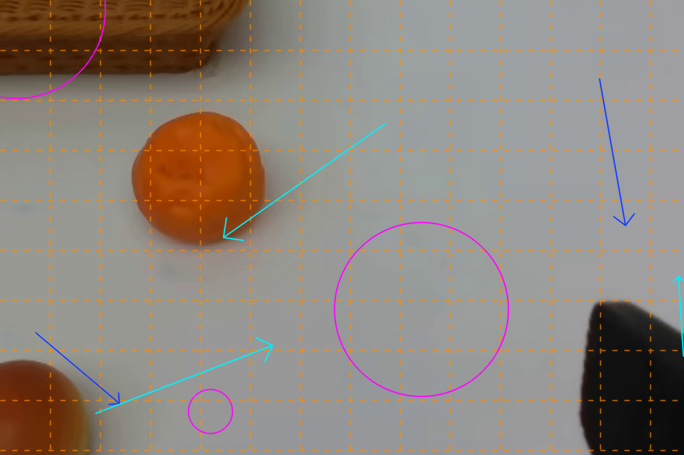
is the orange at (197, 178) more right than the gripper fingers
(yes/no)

no

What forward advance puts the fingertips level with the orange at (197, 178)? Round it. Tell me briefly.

Estimated 11 inches.

